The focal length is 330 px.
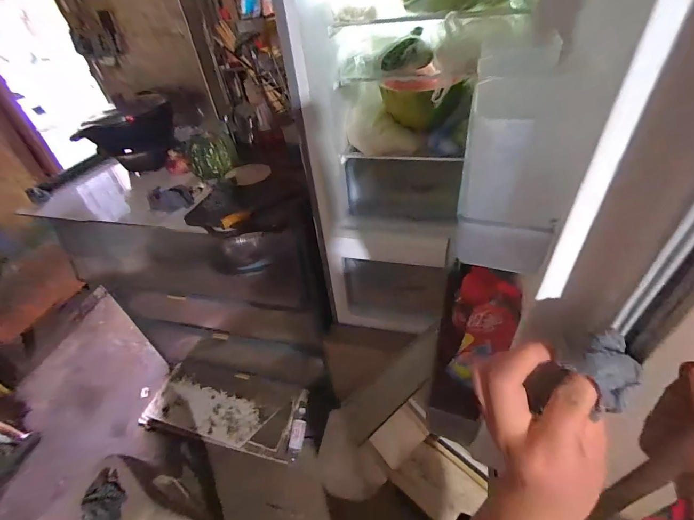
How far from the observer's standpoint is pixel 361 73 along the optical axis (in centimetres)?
78.6

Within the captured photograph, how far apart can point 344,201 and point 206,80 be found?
0.835m

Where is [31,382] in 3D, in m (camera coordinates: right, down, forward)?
(-1.611, 0.628, 1.711)

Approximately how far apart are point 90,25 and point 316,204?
1207mm

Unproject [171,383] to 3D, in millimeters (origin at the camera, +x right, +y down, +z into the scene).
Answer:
(-983, 694, 1875)

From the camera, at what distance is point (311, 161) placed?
31.63 inches

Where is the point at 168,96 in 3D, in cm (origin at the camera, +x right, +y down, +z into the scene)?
(-74.9, -68.7, 140.3)

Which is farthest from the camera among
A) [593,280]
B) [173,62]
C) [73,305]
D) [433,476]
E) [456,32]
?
[73,305]

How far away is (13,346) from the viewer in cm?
184.7

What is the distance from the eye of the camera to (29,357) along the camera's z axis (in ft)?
6.606

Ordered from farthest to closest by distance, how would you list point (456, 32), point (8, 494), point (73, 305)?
point (73, 305) → point (8, 494) → point (456, 32)

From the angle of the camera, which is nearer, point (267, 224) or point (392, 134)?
point (392, 134)

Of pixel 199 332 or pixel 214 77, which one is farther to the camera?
pixel 199 332

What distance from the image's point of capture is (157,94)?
54.13 inches

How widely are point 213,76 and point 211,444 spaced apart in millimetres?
1656

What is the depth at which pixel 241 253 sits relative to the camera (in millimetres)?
1134

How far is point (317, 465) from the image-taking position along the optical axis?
1.494m

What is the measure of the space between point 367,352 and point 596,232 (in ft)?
3.839

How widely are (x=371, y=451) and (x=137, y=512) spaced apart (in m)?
0.815

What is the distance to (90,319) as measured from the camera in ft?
6.864

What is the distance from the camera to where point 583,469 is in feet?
0.706

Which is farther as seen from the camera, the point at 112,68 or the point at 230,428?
the point at 230,428

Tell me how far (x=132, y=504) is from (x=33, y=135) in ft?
7.025
